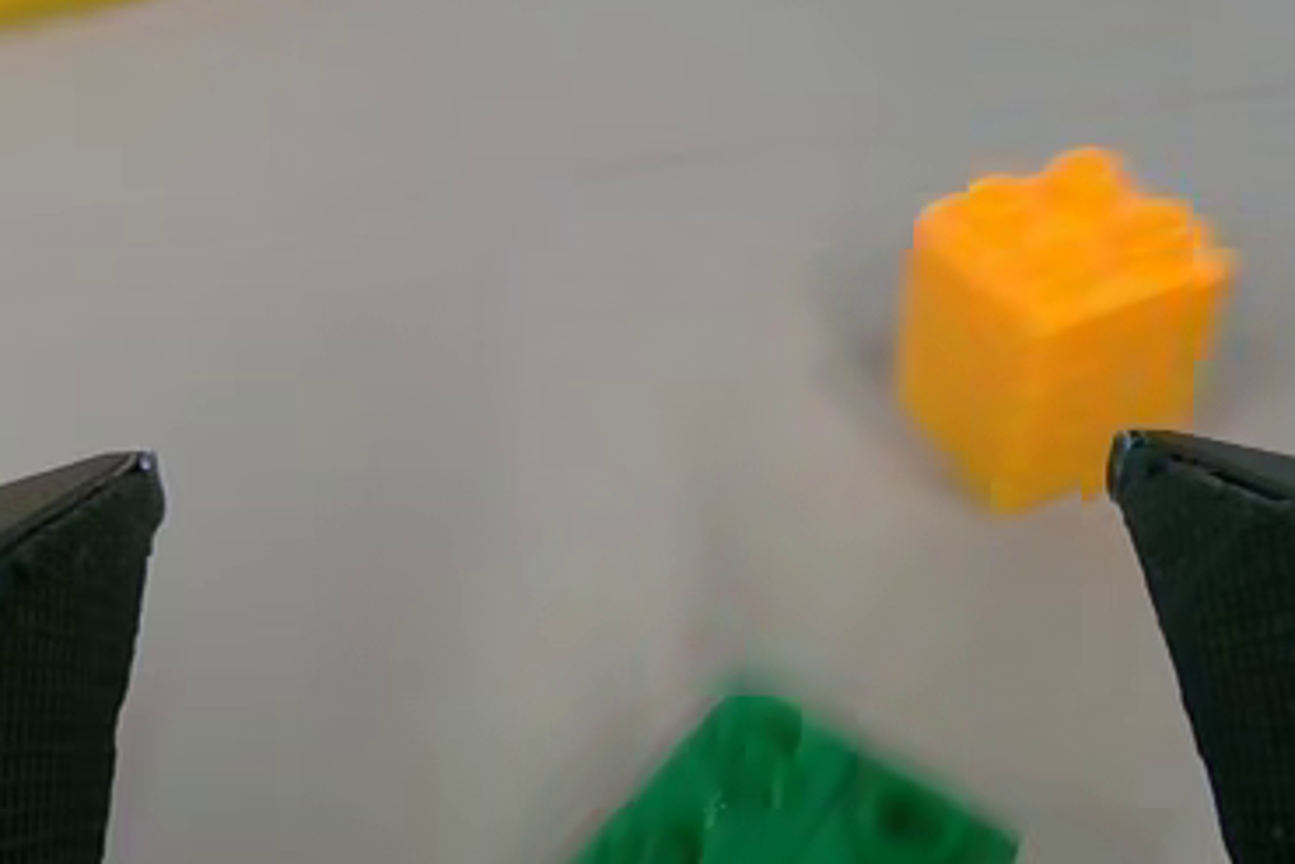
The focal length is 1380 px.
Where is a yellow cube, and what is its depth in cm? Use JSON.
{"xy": [1062, 292], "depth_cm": 18.3}
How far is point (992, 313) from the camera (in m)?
0.188
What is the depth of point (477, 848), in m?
0.163
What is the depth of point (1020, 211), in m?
0.195
